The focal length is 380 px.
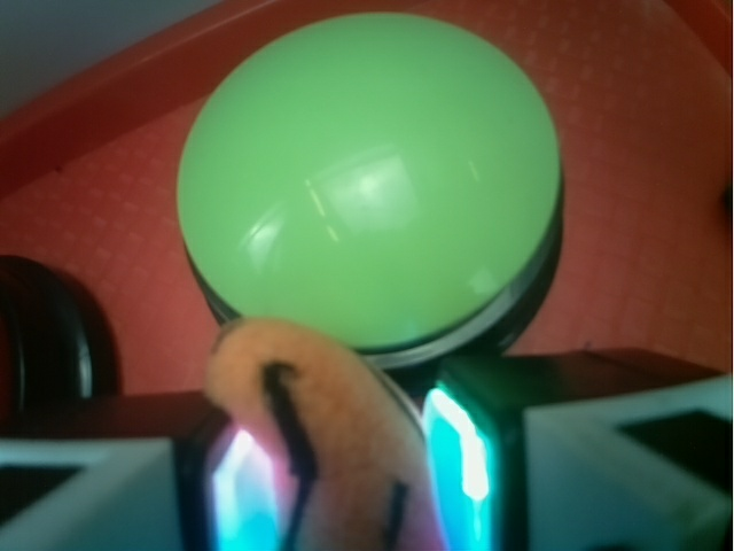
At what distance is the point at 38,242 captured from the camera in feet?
0.36

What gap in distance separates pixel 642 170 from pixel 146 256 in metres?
0.14

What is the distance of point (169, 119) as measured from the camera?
0.12 m

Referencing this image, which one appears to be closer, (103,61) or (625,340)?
(625,340)

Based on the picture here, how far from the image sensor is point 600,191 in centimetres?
9.7

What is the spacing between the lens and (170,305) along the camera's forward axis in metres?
0.10

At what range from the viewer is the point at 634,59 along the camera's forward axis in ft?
0.35

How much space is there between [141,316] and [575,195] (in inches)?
4.75

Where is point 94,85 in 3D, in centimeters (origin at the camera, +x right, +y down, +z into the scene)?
(-8.5, -6.5, 11.8)

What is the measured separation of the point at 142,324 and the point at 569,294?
0.11 meters

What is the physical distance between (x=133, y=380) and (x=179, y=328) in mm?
18

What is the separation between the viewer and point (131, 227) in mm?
108

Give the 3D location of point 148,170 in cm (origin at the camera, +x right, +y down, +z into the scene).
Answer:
(-6.1, -3.4, 11.3)

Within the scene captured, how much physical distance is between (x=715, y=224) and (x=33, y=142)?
209 millimetres

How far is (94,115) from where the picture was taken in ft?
0.39

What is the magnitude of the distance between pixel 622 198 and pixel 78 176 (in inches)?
6.32

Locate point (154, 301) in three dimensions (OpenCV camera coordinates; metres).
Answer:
(-0.053, 0.006, 0.102)

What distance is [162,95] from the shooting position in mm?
120

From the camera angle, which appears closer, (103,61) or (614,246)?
(614,246)

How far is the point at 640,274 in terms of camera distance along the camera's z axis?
0.299ft

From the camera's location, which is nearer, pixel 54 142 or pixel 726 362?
pixel 726 362
